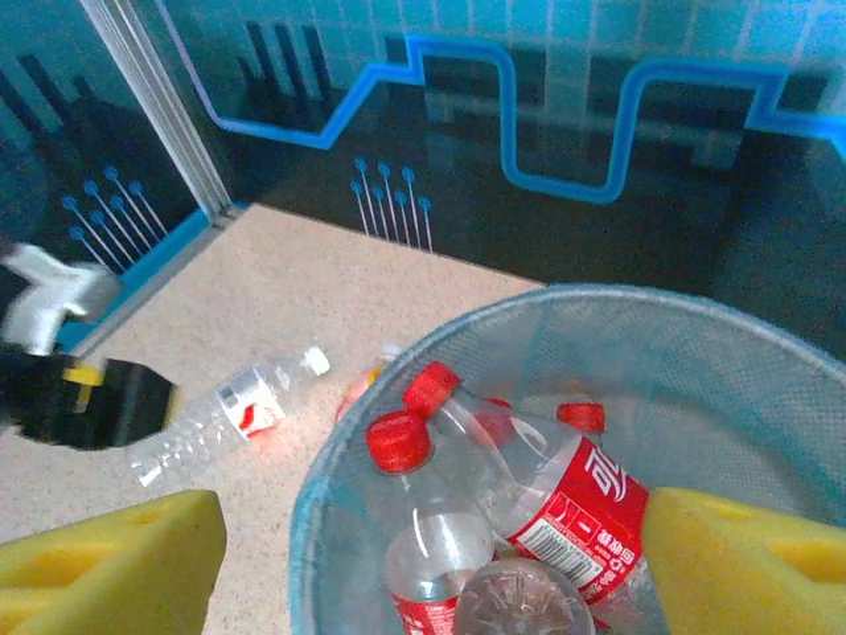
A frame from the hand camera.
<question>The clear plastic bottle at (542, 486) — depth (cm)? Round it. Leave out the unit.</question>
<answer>23</answer>
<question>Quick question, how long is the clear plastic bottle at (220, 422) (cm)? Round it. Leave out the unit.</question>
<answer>23</answer>
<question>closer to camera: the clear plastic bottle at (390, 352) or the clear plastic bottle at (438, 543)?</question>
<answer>clear plastic bottle at (438, 543)</answer>
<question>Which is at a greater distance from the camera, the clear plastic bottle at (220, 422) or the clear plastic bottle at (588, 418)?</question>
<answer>clear plastic bottle at (220, 422)</answer>
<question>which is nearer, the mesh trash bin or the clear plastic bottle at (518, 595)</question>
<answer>clear plastic bottle</answer>
